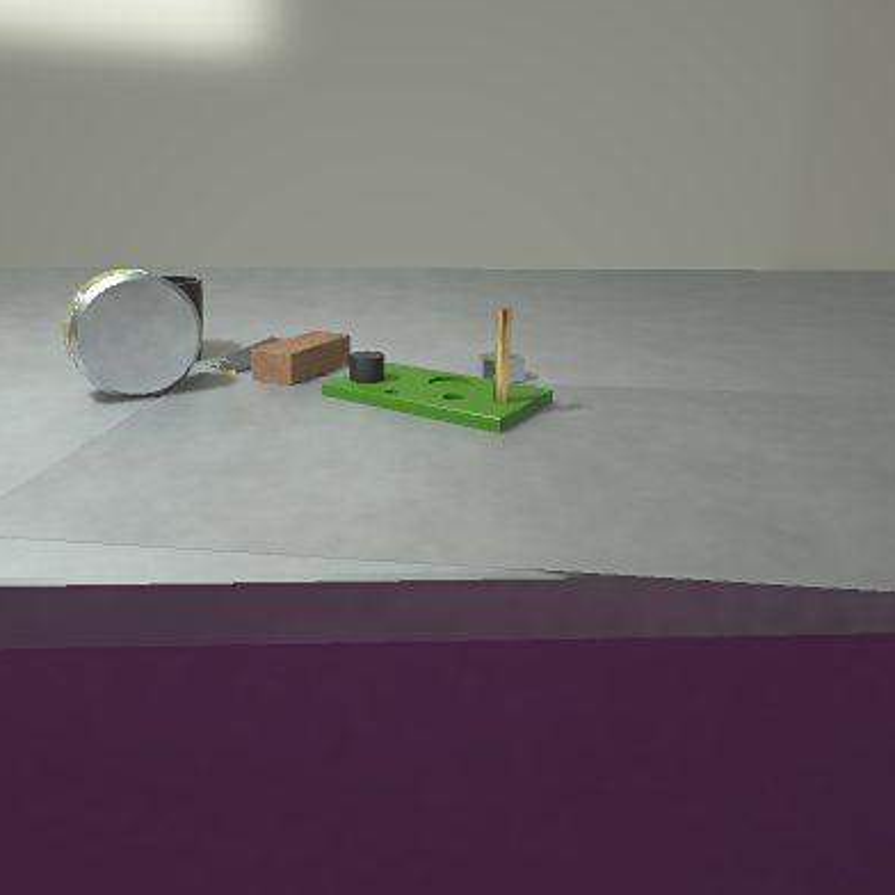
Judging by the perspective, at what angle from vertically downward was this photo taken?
70°

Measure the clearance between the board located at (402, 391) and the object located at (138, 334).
9.0 cm

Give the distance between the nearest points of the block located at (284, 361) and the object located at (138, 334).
4.0 cm

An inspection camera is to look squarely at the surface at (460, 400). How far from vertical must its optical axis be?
5°

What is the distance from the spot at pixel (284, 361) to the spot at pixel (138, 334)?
10.1 cm

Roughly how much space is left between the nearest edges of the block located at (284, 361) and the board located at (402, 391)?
3.4 cm

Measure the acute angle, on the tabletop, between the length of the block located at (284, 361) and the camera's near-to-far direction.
22°

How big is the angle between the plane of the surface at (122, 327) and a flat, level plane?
90°

